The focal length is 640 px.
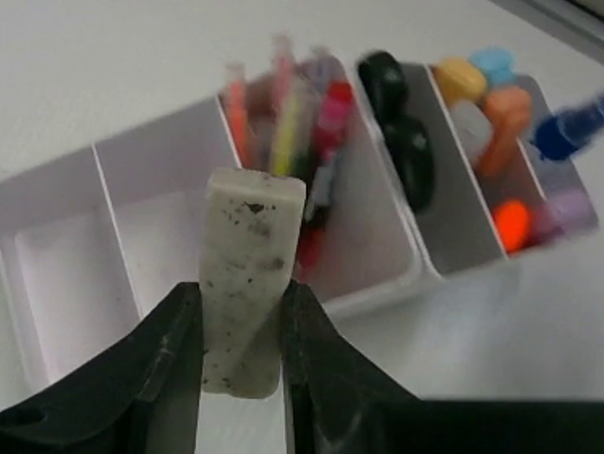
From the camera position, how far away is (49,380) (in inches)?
11.85

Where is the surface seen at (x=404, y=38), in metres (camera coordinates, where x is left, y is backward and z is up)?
(-0.067, -0.425, 0.125)

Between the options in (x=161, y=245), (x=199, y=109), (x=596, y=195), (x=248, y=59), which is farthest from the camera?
(x=596, y=195)

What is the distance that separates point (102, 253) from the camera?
324 mm

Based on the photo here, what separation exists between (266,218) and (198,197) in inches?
8.70

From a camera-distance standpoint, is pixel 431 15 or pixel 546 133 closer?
pixel 546 133

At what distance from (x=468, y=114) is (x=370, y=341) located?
143mm

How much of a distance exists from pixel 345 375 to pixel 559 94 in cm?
41.3

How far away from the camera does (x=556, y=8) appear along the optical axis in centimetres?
49.8

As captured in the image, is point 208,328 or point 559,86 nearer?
point 208,328

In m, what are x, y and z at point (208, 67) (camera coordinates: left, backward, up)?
(0.057, -0.377, 0.096)

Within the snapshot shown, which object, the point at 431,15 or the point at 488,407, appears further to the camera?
the point at 431,15

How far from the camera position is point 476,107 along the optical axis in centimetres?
27.7

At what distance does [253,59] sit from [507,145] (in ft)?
0.543

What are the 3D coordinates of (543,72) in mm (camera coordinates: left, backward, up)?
(-168, -450, 108)

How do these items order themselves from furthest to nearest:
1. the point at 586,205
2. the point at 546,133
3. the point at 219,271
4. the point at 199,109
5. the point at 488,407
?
the point at 546,133, the point at 586,205, the point at 199,109, the point at 219,271, the point at 488,407

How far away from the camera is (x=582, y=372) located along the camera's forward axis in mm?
391

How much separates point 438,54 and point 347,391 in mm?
380

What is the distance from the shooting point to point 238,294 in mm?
135

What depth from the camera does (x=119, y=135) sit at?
0.251m

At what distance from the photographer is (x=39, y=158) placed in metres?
0.332

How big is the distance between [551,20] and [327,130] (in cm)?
33.0

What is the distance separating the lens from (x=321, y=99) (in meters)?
0.236
